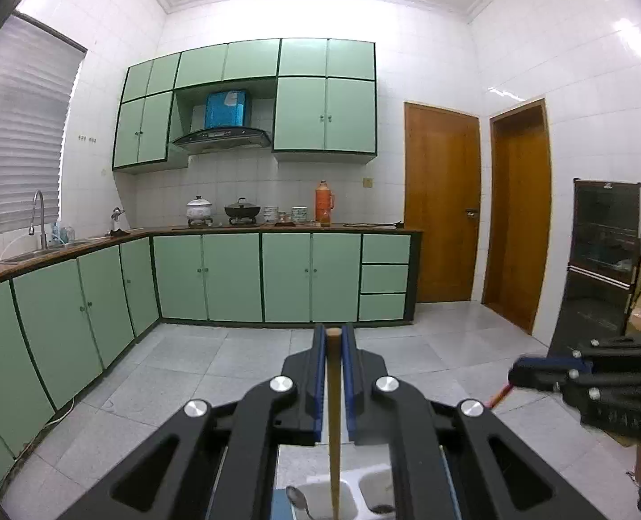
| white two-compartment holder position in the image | (x=367, y=476) |
